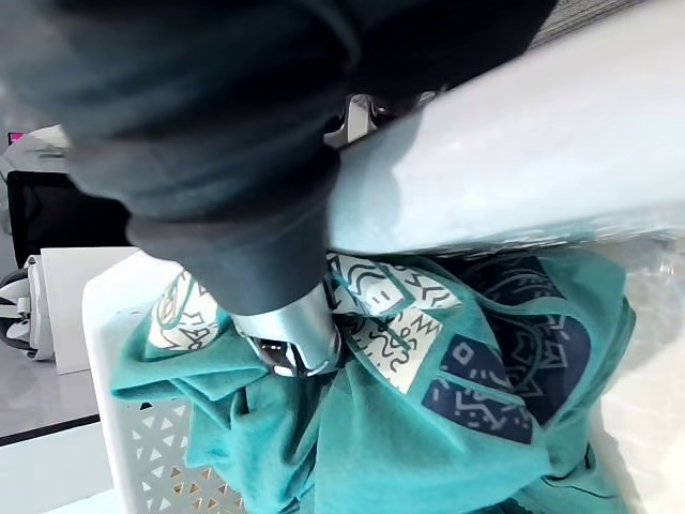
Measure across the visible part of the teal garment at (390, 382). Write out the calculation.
True size ≈ 17.5 cm
Edge pixels: (113, 382), (606, 382)
Apparent size = 606 - 113 = 493 px
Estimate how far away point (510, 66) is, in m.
0.052
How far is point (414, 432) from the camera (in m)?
0.084
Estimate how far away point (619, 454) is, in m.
0.136
